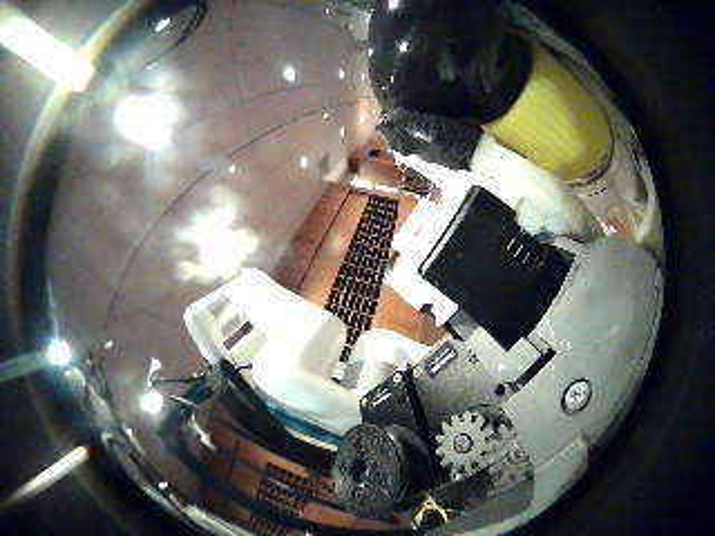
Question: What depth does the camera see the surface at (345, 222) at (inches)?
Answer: 153.6

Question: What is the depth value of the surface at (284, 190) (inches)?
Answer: 114.7

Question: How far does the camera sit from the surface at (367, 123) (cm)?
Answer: 447.8

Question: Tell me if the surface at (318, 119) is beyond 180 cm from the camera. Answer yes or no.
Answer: Yes.

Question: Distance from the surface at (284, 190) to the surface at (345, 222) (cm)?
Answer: 152.1

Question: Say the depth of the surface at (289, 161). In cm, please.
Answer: 270.0

